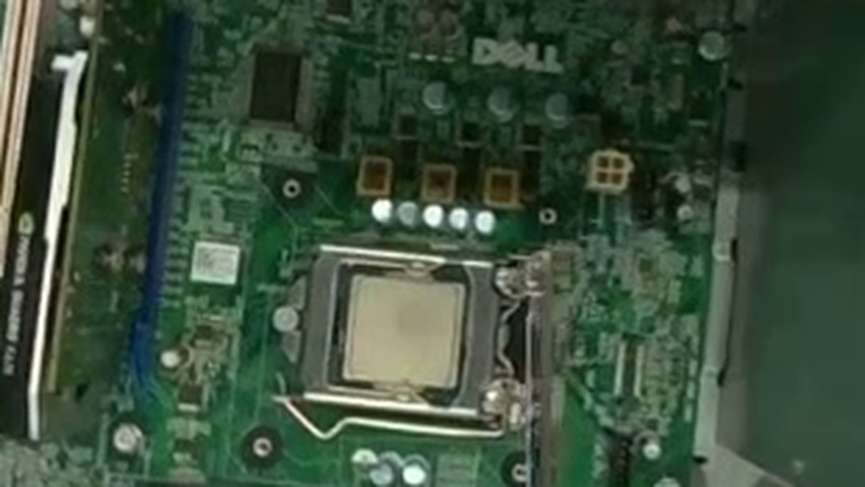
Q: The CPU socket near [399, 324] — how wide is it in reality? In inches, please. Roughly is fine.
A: ~2 in
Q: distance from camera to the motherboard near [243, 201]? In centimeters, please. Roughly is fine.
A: ~32 cm
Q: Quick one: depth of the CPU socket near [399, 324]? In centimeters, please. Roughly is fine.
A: ~32 cm
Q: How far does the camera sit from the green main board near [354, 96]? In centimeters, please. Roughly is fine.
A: ~32 cm
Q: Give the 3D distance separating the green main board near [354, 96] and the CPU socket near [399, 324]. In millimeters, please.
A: ~68 mm
